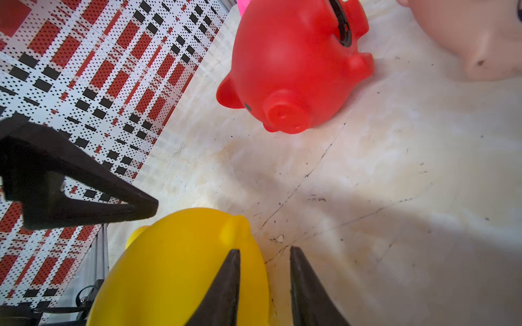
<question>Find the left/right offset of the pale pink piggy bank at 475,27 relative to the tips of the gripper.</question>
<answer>It's 10.7 cm right.</answer>
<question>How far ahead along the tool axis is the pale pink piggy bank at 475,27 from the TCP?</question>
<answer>Something like 4.9 cm.</answer>
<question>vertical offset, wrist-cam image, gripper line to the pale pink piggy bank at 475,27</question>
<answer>That's 10.3 cm up, gripper frame.</answer>
